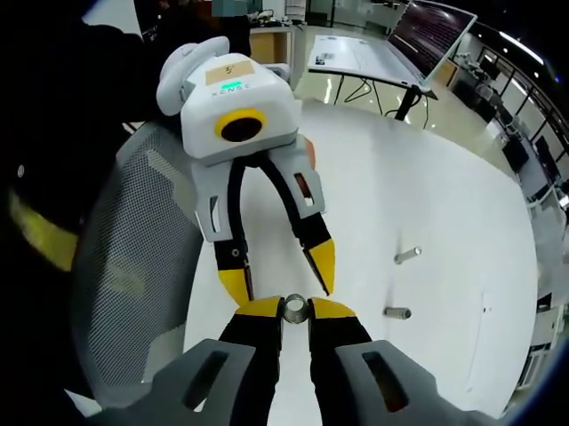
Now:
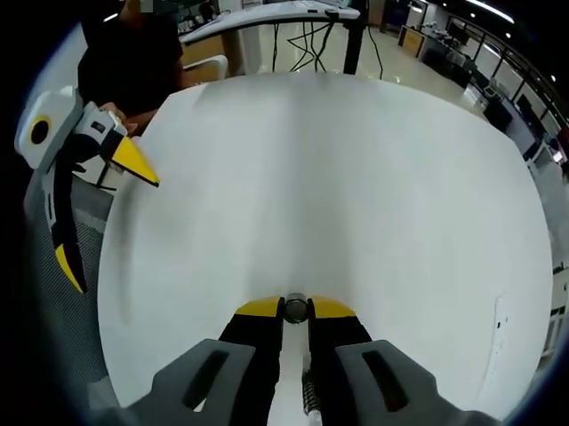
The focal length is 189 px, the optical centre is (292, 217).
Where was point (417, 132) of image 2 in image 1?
[445, 177]
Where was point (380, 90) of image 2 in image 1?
[426, 141]
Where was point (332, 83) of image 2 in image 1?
[396, 130]
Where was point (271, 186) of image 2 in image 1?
[370, 199]
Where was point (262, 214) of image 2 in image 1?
[367, 214]
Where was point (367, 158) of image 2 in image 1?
[417, 191]
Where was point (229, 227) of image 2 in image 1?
[349, 218]
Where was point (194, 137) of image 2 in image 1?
hidden
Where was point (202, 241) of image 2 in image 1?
[331, 224]
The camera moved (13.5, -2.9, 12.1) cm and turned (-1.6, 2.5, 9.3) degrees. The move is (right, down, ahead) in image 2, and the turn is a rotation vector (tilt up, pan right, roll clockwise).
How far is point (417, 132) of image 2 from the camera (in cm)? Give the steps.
In image 1: (445, 177)
Lens distortion: too large to triangulate
Depth ~ 22.5 cm
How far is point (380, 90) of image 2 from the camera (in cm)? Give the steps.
In image 1: (426, 141)
Lens distortion: too large to triangulate
Depth ~ 27.1 cm
